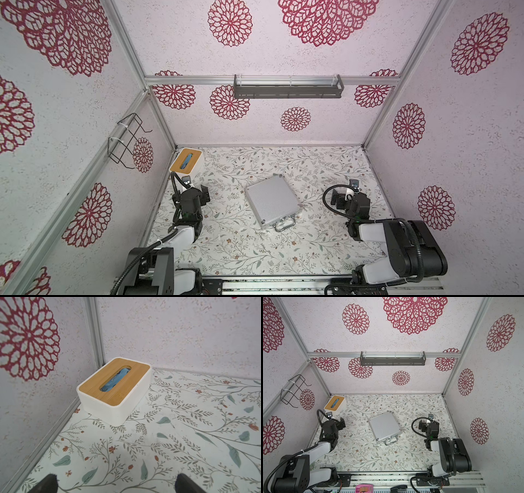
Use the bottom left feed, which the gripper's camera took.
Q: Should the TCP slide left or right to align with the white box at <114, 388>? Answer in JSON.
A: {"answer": "left"}
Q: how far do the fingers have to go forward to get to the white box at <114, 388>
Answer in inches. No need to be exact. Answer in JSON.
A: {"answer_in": 8}
